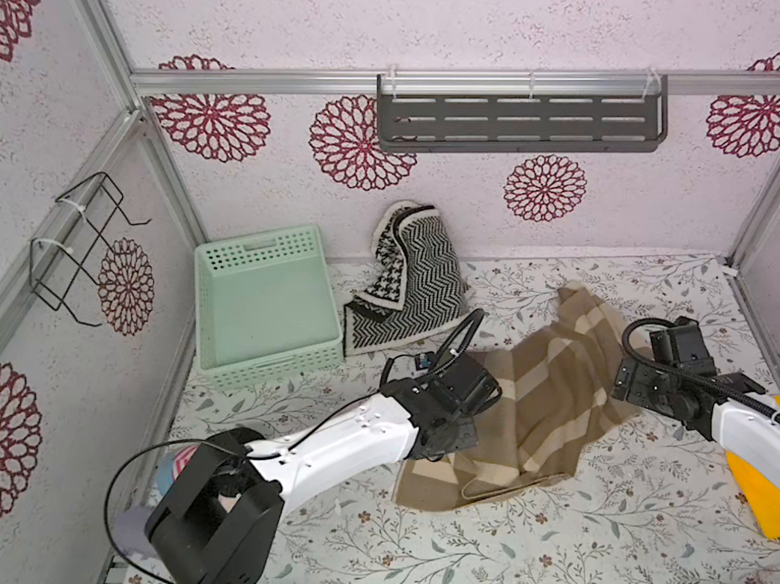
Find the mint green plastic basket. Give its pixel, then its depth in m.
(275, 280), 1.231 m
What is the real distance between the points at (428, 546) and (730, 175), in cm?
91.4
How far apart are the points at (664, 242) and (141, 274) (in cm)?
108.5
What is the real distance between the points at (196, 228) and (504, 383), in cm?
72.8
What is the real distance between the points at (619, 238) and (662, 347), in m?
0.59
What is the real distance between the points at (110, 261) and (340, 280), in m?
0.43
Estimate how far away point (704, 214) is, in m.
1.19
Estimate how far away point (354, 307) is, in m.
1.14
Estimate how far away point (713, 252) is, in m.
1.26
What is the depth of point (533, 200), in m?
1.18
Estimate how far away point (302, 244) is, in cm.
122.6
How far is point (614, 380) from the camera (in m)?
0.85
